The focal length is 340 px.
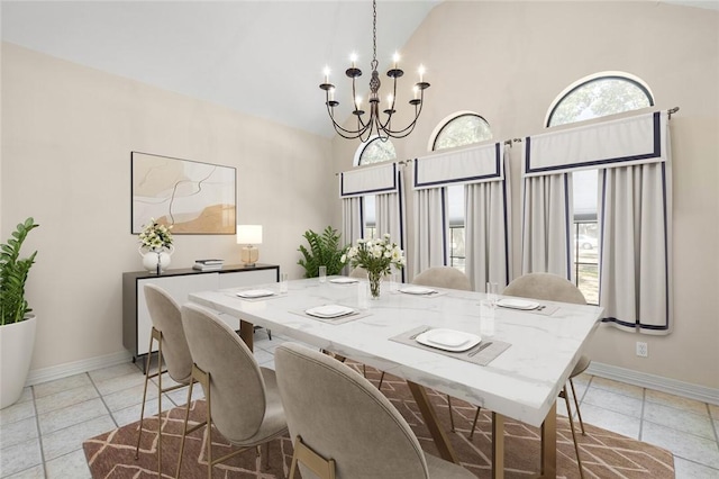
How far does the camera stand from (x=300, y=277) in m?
4.89

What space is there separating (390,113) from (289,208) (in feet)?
8.58

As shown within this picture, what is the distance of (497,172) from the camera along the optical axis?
134 inches

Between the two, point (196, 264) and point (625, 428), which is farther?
point (196, 264)

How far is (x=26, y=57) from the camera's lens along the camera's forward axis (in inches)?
109

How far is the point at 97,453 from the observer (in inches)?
73.8

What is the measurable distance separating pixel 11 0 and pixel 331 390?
374 cm

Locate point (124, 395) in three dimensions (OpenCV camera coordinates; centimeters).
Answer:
(-180, 119, 260)

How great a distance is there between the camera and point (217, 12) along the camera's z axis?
3.11 m

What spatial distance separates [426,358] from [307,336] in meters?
0.50

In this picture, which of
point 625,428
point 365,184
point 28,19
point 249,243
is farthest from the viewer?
point 365,184

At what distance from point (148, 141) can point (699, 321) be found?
16.4ft

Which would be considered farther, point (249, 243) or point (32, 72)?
point (249, 243)

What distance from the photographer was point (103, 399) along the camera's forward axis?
2.52 metres

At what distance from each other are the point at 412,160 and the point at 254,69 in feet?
6.80

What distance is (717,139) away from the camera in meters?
2.46

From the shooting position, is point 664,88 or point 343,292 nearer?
point 343,292

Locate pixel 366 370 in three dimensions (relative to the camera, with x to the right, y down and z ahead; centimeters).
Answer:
(7, 118, 307)

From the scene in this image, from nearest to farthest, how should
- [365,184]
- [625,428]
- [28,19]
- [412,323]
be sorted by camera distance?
[412,323] → [625,428] → [28,19] → [365,184]

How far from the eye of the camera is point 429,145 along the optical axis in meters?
4.04

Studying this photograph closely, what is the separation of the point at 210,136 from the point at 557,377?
4.03 meters

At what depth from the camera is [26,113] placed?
2773 millimetres

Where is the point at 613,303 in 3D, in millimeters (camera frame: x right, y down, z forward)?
(2162, 539, 2885)
